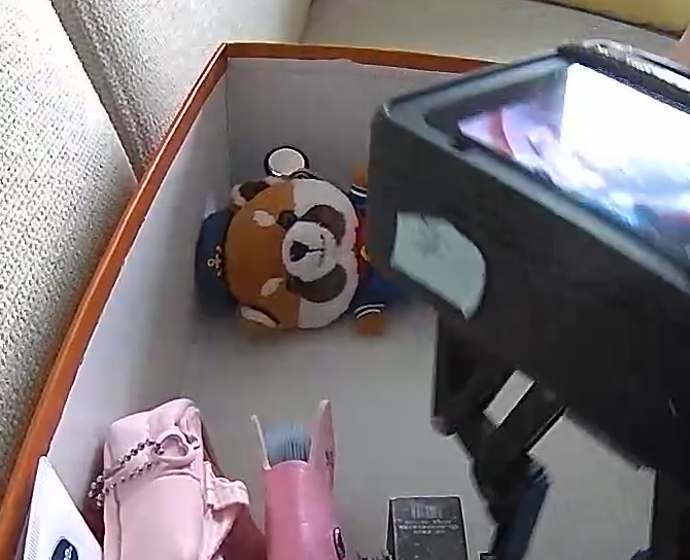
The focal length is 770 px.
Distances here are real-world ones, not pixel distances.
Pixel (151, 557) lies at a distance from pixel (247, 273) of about 16.9 cm.
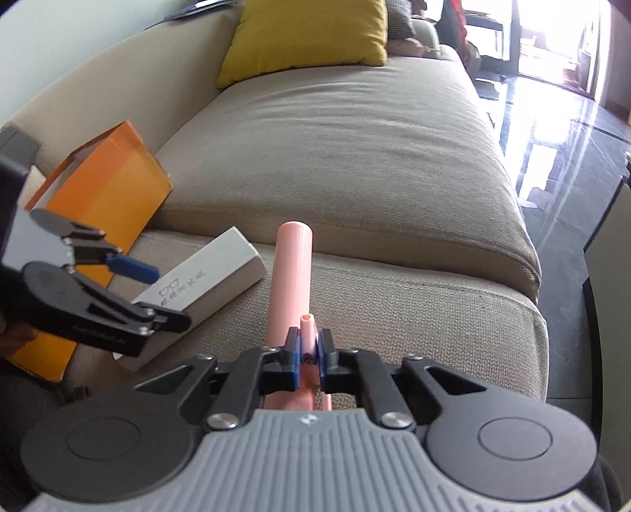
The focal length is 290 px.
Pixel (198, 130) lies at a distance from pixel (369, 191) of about 35.6 cm.
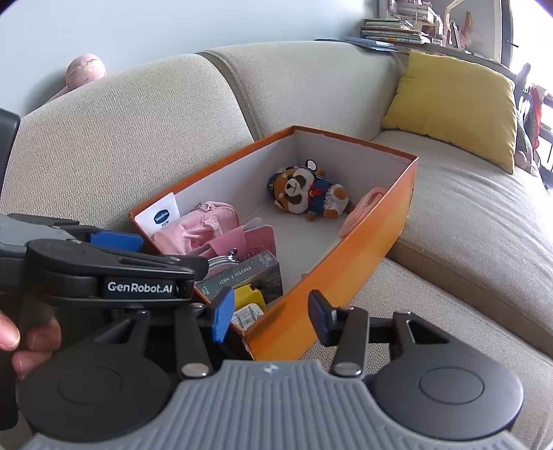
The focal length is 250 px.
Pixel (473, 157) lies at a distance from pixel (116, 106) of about 77.9 cm.
